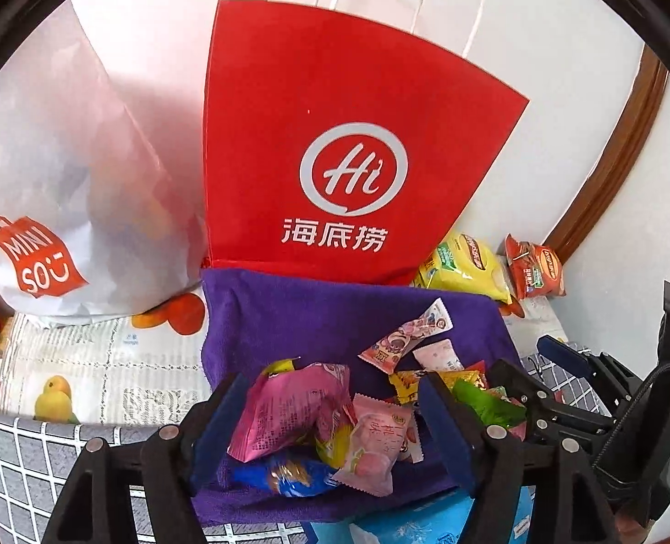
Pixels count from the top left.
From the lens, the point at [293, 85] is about 147 mm away.
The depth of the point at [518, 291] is 432 mm.
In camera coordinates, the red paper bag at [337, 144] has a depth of 187 mm.
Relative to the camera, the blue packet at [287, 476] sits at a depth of 142 mm.
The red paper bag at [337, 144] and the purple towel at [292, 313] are 163 mm apart.
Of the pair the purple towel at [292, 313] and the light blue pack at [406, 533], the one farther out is the purple towel.
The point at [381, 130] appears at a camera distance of 182 mm.
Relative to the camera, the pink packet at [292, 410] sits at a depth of 162 mm.
